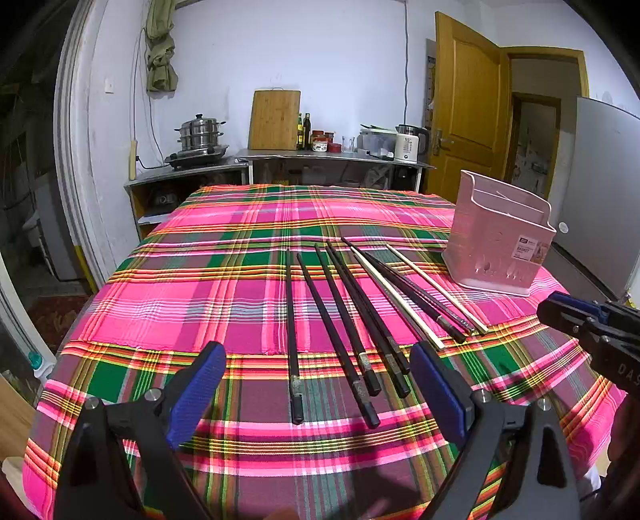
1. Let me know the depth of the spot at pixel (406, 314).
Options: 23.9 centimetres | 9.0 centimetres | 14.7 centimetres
23.9 centimetres
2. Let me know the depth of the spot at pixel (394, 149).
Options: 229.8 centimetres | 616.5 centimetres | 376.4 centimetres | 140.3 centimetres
140.3 centimetres
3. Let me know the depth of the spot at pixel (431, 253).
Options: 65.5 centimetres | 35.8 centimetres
35.8 centimetres
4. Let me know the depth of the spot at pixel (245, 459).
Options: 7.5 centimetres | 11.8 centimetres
11.8 centimetres
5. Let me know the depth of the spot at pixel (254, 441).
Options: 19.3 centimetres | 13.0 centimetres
13.0 centimetres
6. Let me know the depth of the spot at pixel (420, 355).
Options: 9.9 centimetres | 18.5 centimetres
9.9 centimetres
